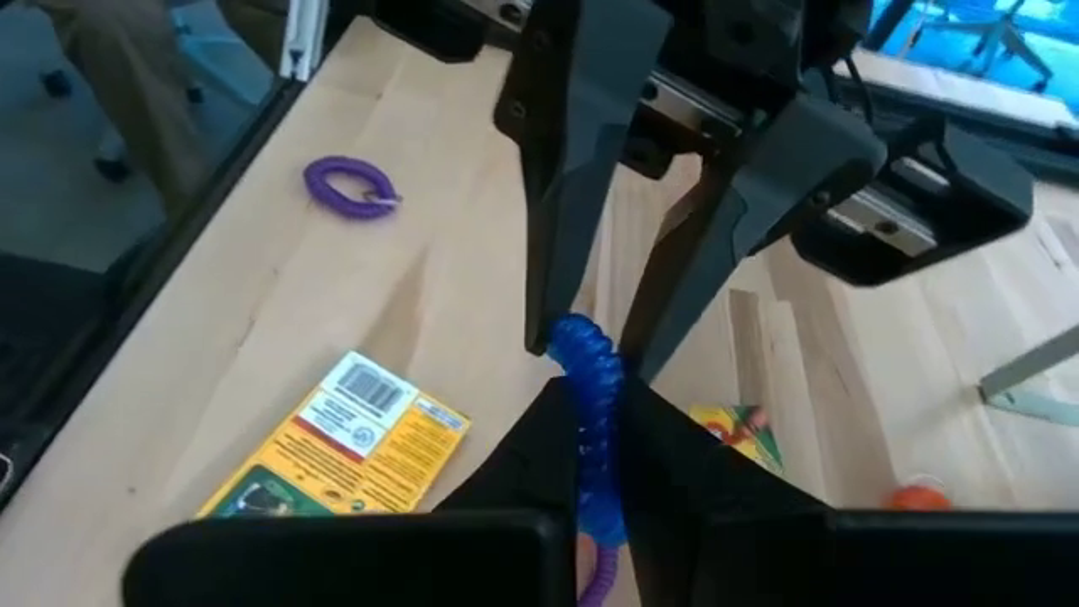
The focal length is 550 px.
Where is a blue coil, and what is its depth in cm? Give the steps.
Pixel: (582, 348)
Endpoints: (577, 314), (618, 545)
Size in pixels = √((618 - 577)² + (545 - 314)²) = 235 px
Physical size ≈ 4.3 cm
Depth = focal length · physical size / size in pixels = 550 · 4.3 / 235 = 10.1 cm
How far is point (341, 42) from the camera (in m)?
0.434
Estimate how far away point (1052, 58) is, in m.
2.622
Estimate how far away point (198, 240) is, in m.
0.301
